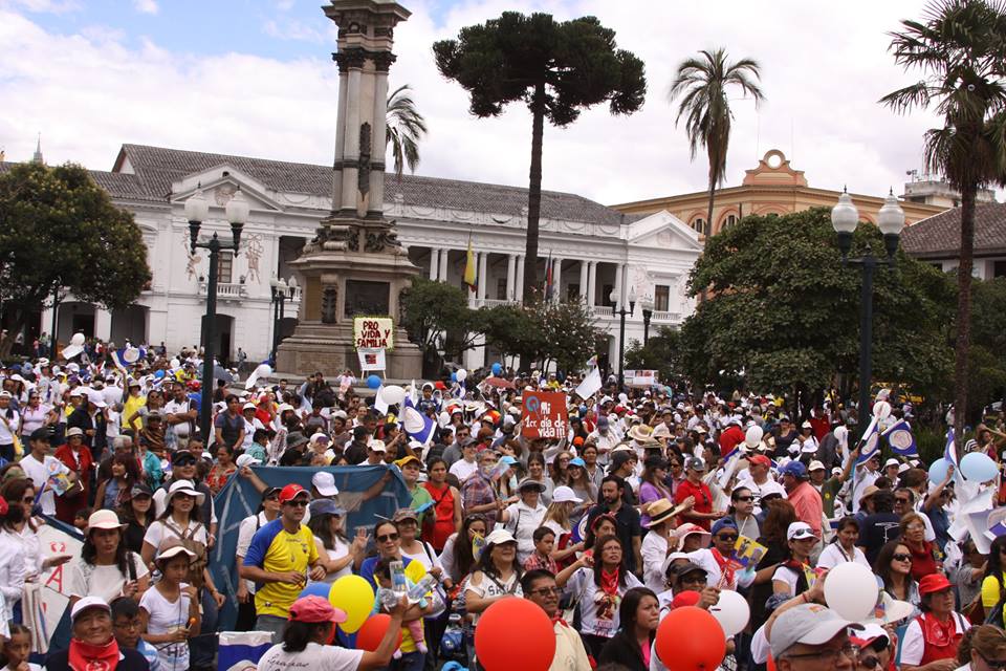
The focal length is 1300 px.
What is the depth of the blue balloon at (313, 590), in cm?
598.4
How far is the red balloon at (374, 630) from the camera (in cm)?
587.9
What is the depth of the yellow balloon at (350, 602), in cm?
578.5
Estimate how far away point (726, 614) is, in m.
6.26
